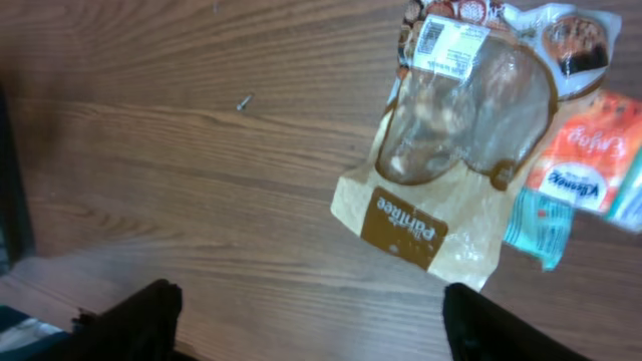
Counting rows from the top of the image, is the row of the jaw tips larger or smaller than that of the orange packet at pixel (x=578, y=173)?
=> larger
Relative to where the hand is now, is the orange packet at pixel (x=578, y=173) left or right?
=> right
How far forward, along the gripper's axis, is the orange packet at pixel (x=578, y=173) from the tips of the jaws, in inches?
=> ~5.1 inches
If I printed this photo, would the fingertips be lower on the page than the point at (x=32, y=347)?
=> no
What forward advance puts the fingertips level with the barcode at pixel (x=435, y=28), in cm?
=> ~20.1 centimeters
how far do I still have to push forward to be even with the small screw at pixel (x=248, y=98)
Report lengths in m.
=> ~0.284 meters
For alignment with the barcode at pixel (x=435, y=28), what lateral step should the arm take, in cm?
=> 8.8 centimeters to the right
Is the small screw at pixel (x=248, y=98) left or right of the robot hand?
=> left
